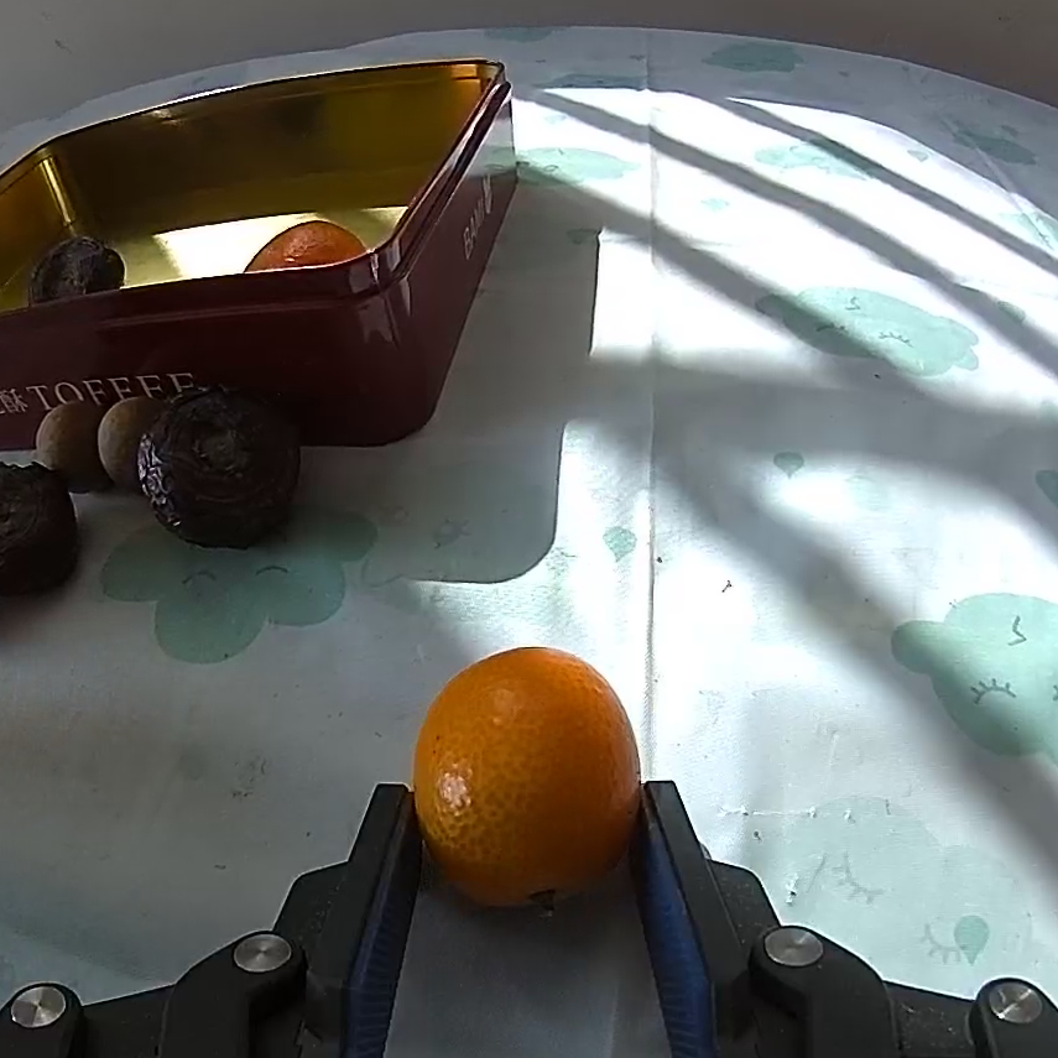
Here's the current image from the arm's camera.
If we want the whole orange at x=529, y=780 and the wrinkled dark fruit at x=219, y=455 less likely to touch, which way should the wrinkled dark fruit at x=219, y=455 be nudged sideways in the picture, left or right? Answer: Left.
If I put my fingers on the left side of the whole orange at x=529, y=780, from the camera's view, are they between the whole orange at x=529, y=780 and the wrinkled dark fruit at x=219, y=455? Answer: Yes.
